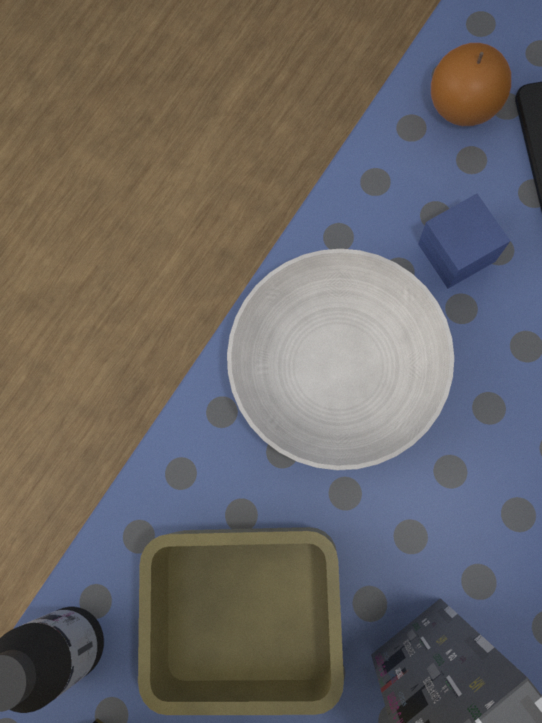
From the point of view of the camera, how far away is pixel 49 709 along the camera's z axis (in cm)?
46.9

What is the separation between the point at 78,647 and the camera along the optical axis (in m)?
0.430

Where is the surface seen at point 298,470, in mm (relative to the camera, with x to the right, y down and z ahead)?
(20, 81, 488)

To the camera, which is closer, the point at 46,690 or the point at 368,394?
the point at 46,690

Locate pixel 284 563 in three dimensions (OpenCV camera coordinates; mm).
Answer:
(9, 145, 473)

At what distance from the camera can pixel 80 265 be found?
1487 mm

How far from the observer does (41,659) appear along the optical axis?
395mm

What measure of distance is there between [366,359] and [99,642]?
11.02 inches

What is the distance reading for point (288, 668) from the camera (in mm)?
459

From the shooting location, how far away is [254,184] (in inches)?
58.72

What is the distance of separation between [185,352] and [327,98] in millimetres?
671

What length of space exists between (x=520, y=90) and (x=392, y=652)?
433 millimetres

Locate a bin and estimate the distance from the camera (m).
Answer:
(240, 623), 0.467 m

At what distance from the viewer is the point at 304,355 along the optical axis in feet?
1.643

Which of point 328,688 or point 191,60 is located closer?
point 328,688

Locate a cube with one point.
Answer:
[462, 241]

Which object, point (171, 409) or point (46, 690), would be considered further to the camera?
point (171, 409)

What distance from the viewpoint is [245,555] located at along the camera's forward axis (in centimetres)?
47.6

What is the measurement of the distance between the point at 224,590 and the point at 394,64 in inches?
54.59
